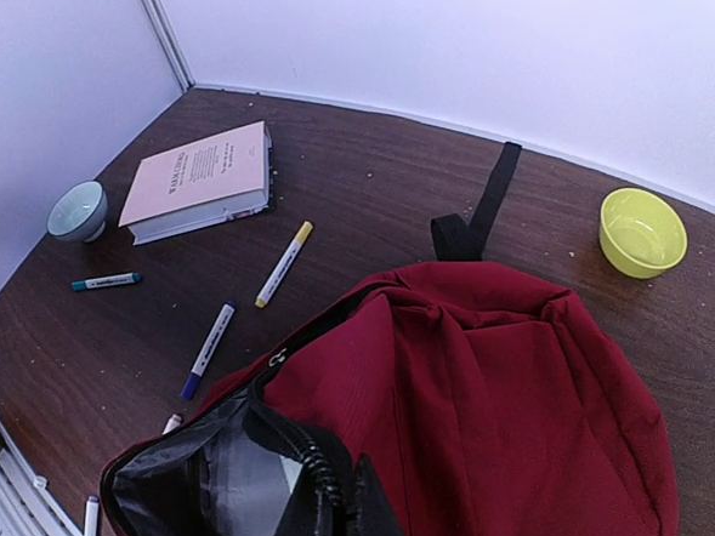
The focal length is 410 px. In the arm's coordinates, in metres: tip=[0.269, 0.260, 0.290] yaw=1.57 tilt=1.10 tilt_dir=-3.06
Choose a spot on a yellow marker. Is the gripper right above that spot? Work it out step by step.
Yellow marker: pixel (284, 263)
Going straight down, the gripper lands at: (393, 511)
Gap right in the image ≈ -0.103 m
Gap up in the image ≈ 0.273 m
Image right, in the arm's axes = (cos(yaw), sin(yaw)) = (cos(1.57), sin(1.57)) = (0.001, 1.000)
Image up, in the arm's axes = (-sin(yaw), cos(yaw)) = (-1.000, 0.001)
Move = gap right * image right + gap up * image up = -0.103 * (0.001, 1.000) + 0.273 * (-1.000, 0.001) = (-0.273, -0.103) m
New position = tip + move = (0.269, 0.260) + (-0.273, -0.103) = (-0.004, 0.157) m
Length of the move = sqrt((-0.273)^2 + (-0.103)^2) = 0.292 m
Lined up (within 0.02 m)? 0.292 >= 0.02, so no
